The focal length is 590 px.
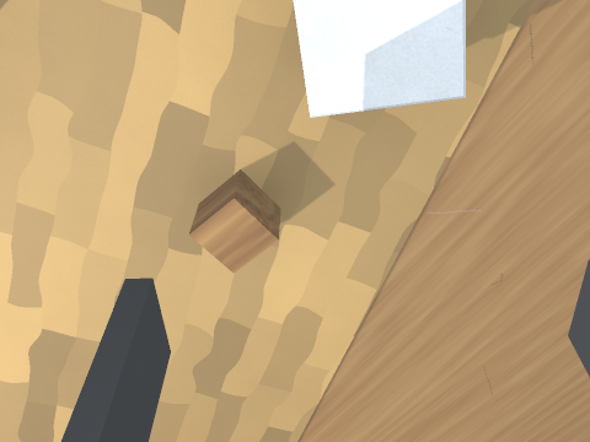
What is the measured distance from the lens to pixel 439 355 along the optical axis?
25.0 cm

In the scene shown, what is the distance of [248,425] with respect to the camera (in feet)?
0.887

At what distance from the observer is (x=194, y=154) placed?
0.200 meters

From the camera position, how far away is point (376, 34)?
0.475 feet

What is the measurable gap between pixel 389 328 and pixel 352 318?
1.8cm

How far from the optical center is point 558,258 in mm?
223

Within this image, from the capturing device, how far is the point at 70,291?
232mm

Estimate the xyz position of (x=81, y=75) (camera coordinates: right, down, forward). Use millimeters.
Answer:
(-67, -46, 187)

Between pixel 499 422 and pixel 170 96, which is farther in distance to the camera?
pixel 499 422

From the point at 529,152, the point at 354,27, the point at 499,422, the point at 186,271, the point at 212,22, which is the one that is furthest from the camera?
the point at 499,422

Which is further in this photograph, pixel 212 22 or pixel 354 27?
pixel 212 22

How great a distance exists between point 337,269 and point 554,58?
104 millimetres

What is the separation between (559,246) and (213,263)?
131 mm

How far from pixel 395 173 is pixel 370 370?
0.097 m

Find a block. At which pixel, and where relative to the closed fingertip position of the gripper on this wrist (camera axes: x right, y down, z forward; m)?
[236, 222], offset (-0.035, -0.017, 0.064)

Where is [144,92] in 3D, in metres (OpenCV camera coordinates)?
(-0.048, -0.041, 0.190)

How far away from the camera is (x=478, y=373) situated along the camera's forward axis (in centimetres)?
25.5

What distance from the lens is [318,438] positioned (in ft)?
0.914
